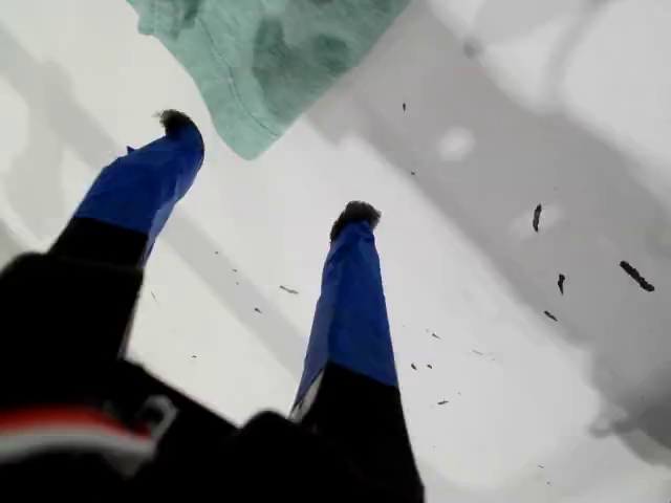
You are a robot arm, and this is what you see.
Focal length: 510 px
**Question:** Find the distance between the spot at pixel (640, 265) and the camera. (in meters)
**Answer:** 0.187

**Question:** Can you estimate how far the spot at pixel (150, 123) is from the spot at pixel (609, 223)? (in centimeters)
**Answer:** 21.0

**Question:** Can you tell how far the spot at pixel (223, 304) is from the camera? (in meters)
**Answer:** 0.318

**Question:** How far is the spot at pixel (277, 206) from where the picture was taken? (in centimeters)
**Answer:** 25.3

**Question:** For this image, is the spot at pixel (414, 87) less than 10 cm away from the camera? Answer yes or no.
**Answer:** No.

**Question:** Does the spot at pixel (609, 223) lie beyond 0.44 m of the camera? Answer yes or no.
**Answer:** No.

